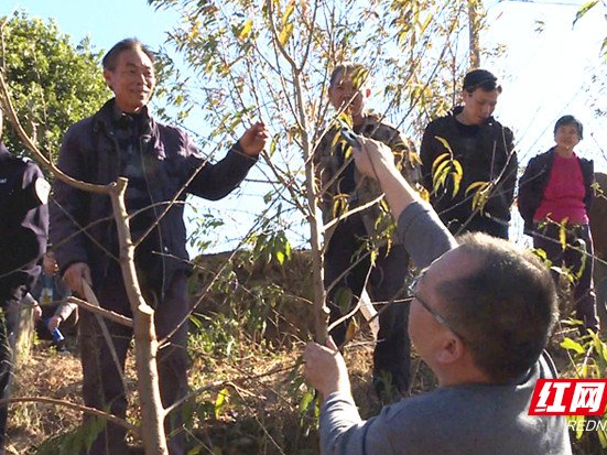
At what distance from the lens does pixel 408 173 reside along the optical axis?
3.93m

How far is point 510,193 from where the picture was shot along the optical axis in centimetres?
558

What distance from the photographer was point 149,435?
109 inches

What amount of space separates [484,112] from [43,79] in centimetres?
697

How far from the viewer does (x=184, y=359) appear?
378cm

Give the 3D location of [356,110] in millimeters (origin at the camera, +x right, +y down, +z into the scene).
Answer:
(241, -533, 4546)

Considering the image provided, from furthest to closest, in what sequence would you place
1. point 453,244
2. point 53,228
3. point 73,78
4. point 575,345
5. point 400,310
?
point 73,78
point 400,310
point 53,228
point 575,345
point 453,244

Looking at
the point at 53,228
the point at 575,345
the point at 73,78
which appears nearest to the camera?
the point at 575,345

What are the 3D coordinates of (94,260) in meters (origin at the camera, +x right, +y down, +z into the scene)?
(-0.81, 0.13, 3.86)

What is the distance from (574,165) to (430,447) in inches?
197

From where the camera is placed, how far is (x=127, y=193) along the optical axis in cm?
384

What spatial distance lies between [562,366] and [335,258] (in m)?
2.32

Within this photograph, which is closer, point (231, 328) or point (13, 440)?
point (231, 328)

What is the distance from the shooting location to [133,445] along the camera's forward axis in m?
5.53

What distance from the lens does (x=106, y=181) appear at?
3858 millimetres

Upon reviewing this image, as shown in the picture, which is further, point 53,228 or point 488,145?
point 488,145

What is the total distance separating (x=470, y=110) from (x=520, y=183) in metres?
1.17

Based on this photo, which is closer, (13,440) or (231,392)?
(231,392)

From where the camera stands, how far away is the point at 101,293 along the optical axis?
154 inches

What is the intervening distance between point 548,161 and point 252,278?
2919 millimetres

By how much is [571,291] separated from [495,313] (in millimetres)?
5706

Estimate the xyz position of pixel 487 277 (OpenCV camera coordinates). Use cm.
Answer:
(36, 10, 193)

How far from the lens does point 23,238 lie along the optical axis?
4161 millimetres
